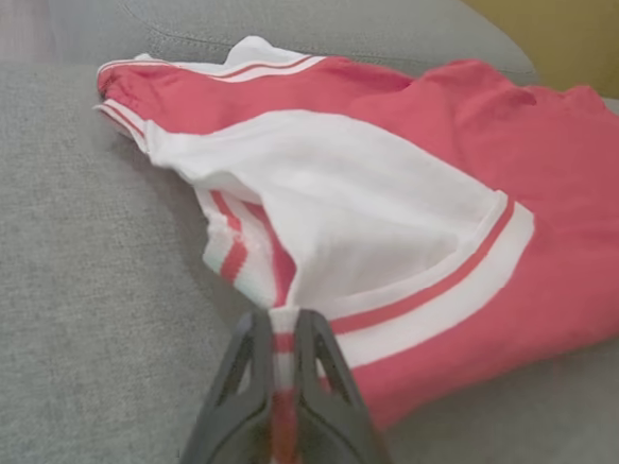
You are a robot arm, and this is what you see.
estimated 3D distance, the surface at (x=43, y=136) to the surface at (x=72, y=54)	46.0 centimeters
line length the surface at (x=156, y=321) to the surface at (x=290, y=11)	46.9 centimeters
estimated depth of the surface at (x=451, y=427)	15.4 centimeters
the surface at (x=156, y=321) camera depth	15.6 centimeters
